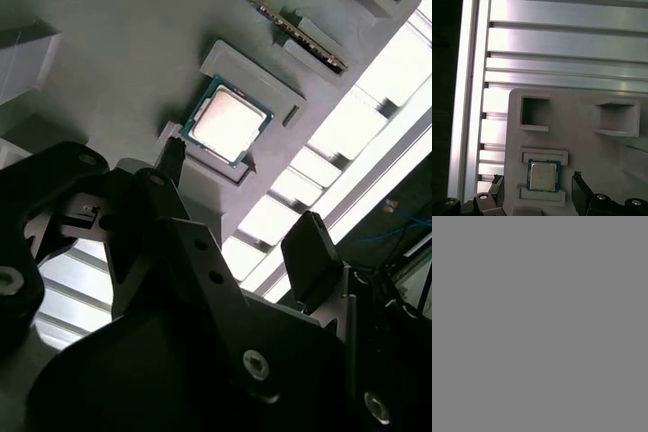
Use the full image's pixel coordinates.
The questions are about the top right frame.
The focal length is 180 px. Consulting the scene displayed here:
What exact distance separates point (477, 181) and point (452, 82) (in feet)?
3.244

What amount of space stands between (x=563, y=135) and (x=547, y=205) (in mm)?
87

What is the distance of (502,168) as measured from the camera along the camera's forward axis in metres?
0.222

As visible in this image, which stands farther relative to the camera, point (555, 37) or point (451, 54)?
point (451, 54)

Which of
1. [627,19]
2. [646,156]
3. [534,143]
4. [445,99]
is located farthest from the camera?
[445,99]

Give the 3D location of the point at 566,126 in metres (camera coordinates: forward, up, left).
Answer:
(0.222, -0.023, -0.032)

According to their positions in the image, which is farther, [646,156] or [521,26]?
[521,26]

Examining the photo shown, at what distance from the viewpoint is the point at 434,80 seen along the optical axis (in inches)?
41.54

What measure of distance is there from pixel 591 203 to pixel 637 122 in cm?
11.9

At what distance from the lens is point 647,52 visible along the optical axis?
241mm

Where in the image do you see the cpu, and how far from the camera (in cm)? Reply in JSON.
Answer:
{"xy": [542, 175], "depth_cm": 20.4}

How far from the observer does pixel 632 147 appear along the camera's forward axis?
20.7 centimetres

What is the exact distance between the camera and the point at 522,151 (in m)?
0.208

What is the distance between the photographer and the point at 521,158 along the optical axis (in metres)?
0.206

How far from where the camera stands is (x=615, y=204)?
0.105 meters

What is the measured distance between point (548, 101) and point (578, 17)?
4.64 inches

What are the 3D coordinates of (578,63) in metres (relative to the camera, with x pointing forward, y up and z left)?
(0.235, 0.058, -0.050)

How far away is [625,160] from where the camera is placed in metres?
0.215
